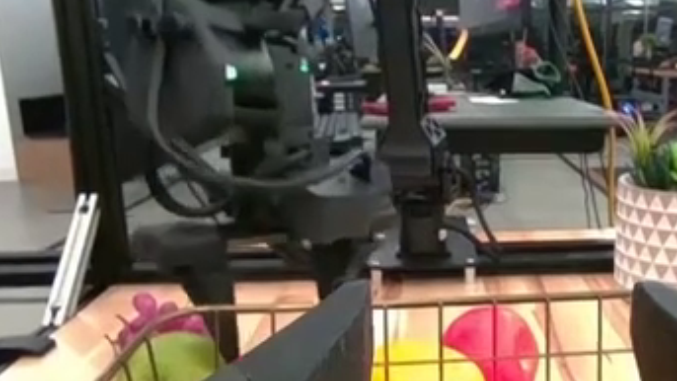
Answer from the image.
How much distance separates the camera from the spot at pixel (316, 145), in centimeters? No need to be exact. 43 centimeters.
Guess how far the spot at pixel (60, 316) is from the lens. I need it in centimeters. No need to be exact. 69 centimeters.
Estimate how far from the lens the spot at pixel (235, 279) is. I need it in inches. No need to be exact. 30 inches.
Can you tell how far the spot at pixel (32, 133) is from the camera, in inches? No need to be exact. 201 inches.
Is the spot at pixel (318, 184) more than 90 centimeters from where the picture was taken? No.
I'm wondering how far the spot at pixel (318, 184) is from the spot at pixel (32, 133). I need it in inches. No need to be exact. 203 inches.
